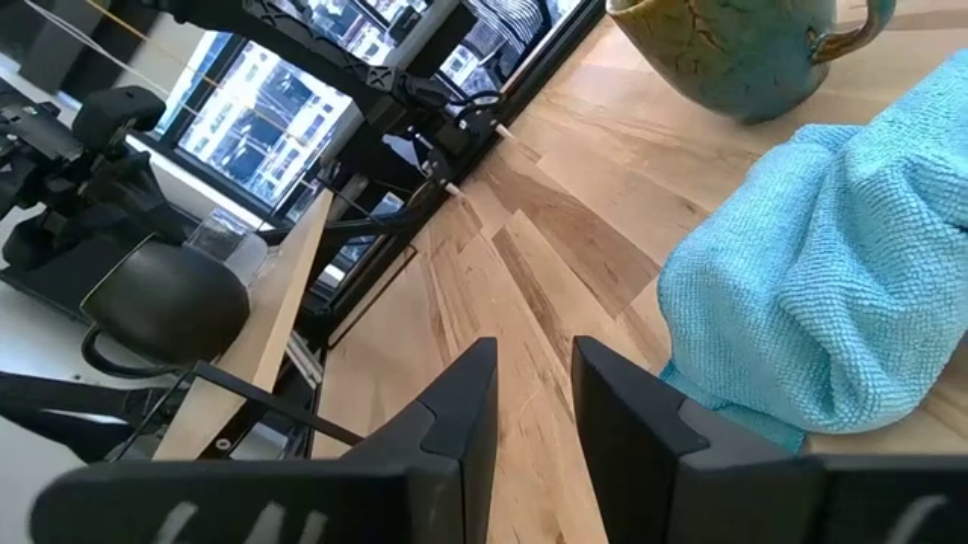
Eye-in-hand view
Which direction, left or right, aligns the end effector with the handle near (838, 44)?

Right.

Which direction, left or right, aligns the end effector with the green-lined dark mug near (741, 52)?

Right.

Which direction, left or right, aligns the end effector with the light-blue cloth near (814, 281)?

Right.

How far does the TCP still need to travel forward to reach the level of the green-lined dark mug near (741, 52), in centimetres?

18.4 cm.

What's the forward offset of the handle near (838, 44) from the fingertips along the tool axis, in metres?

0.175 m.

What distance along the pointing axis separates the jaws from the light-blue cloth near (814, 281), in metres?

0.055 m.

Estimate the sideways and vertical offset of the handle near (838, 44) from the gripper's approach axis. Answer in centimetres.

16.3 cm to the right, 7.8 cm up.

